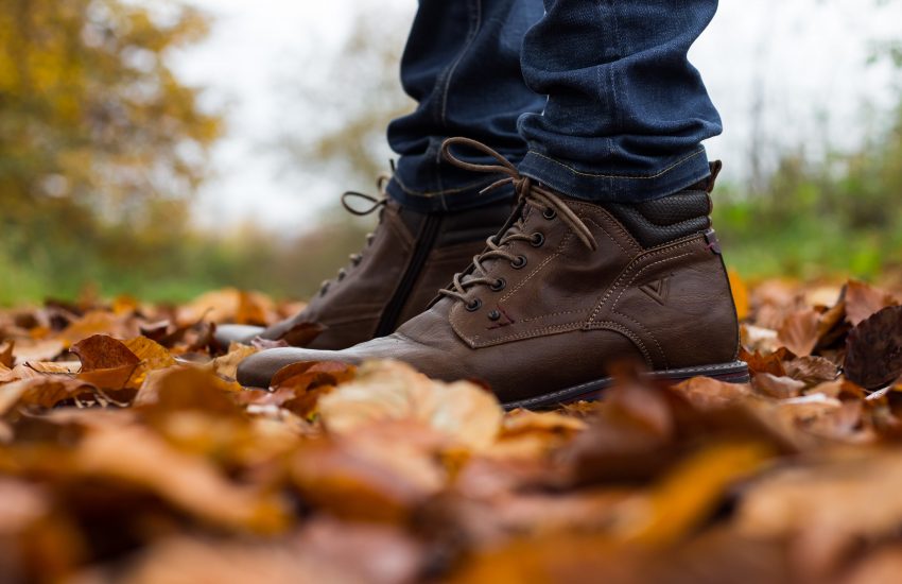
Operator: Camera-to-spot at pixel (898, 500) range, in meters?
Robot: About 0.488 m from the camera.
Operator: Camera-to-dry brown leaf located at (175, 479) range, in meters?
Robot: About 0.491 m from the camera.
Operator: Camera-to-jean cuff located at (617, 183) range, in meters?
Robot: About 0.788 m from the camera.
